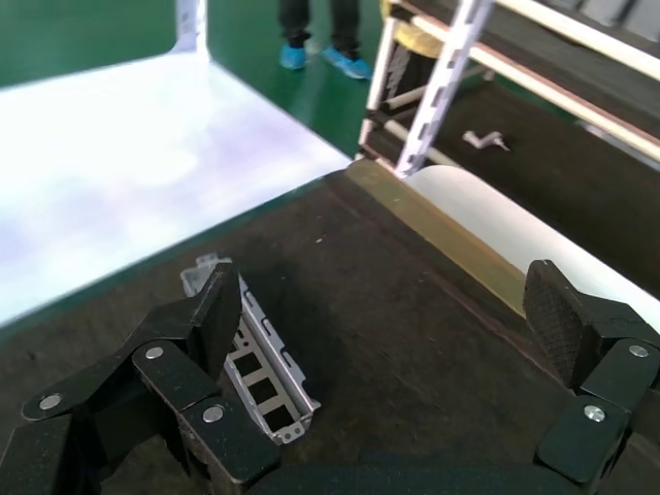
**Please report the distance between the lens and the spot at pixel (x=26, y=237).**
17.6 inches

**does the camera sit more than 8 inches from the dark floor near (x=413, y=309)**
yep

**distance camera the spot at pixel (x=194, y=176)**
22.6 inches

